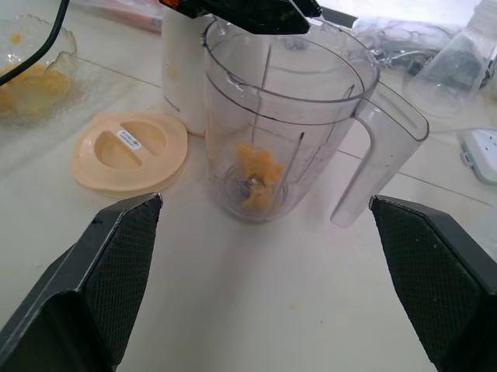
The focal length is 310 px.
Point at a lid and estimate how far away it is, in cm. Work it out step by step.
Position in the image: (130, 154)
Opposite edges: (73, 155), (185, 155)
Size in pixels = 185 - 73 = 112 px
Physical size ≈ 12.3 cm
Depth = focal length × physical size / size in pixels = 310 × 12.3 / 112 = 34.0 cm
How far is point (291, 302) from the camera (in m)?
0.272
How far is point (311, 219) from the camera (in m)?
0.330
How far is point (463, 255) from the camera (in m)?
0.062
